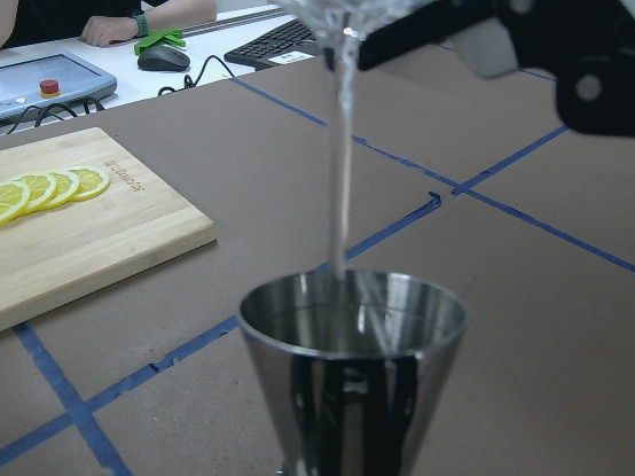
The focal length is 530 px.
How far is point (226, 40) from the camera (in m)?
1.277
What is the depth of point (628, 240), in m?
0.472
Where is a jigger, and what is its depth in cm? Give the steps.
Position in the image: (334, 343)
Endpoints: (257, 372), (447, 372)
Size in the image = 447 - 257 = 190 px
Physical size ≈ 4.6 cm
Distance = focal length × physical size / size in the image = 530 × 4.6 / 190 = 12.8 cm
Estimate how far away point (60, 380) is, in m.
0.324
